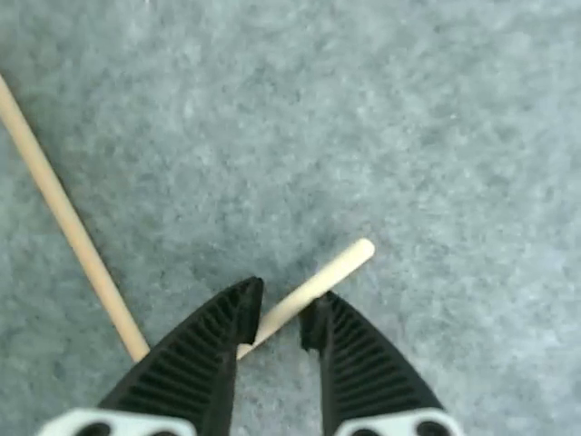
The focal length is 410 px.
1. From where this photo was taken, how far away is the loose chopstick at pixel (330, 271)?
About 117 mm.
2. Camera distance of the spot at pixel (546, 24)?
About 102 mm.
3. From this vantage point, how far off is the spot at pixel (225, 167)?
About 121 mm.
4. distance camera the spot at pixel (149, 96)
About 122 mm.
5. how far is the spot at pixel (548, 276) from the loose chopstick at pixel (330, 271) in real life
About 59 mm.
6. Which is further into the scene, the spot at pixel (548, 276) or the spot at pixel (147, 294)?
The spot at pixel (147, 294).
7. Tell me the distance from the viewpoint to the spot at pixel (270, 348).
About 129 mm.
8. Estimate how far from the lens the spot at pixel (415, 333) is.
About 121 mm.
